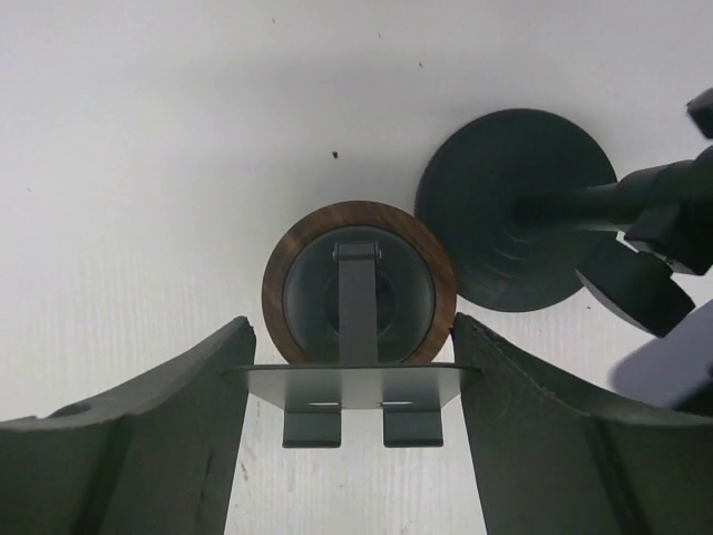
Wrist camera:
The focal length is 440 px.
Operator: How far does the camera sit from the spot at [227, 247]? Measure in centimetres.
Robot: 25.5 centimetres
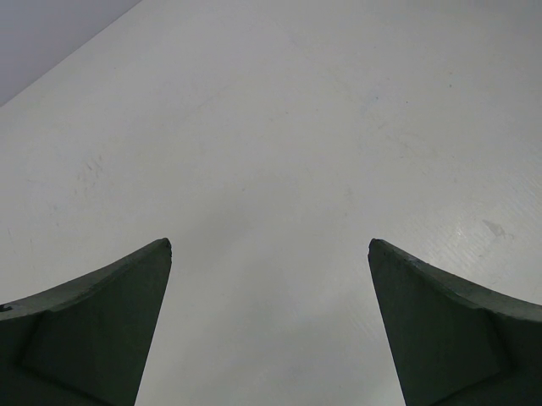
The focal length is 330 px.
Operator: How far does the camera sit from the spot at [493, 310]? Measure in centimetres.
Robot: 6.9 centimetres
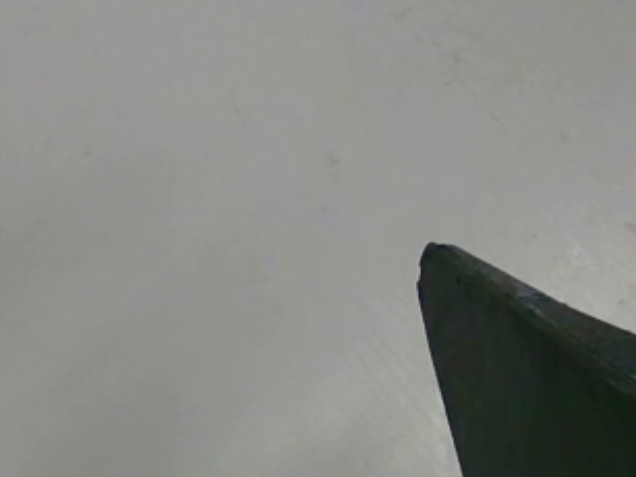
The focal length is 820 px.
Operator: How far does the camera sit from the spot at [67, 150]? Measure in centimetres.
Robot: 39.1 centimetres
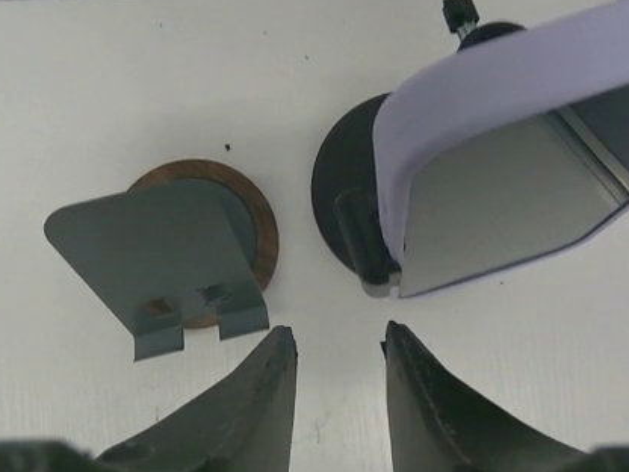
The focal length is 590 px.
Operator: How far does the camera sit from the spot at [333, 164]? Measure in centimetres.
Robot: 32.7 centimetres
